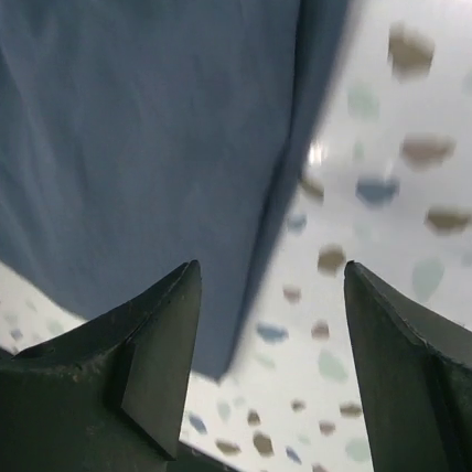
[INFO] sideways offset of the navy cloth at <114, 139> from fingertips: 8.4 centimeters to the left
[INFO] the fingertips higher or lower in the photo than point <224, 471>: higher
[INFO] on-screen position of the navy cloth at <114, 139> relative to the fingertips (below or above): above
